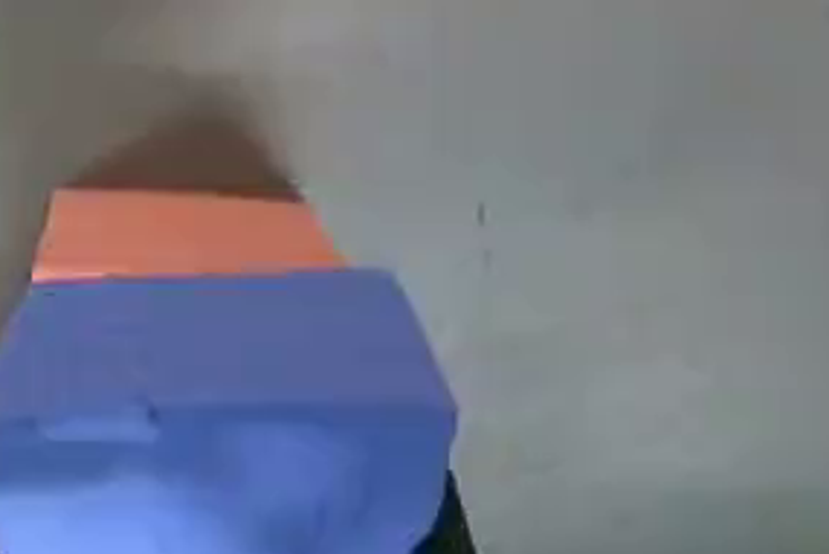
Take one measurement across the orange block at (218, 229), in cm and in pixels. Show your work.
Real size ≈ 6.2 cm
Endpoints: (40, 235), (321, 226)
Apparent size = √((321 − 40)² + (235 − 226)²) = 281 px
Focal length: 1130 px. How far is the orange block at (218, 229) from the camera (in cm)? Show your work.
Depth = focal length × real size / apparent size = 1130 × 6.2 / 281 = 24.9 cm
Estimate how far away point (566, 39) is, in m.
0.27
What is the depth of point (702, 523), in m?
0.30
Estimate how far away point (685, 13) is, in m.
0.27
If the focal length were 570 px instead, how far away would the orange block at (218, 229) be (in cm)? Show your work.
Depth = focal length × real size / apparent size = 570 × 6.2 / 281 = 12.6 cm
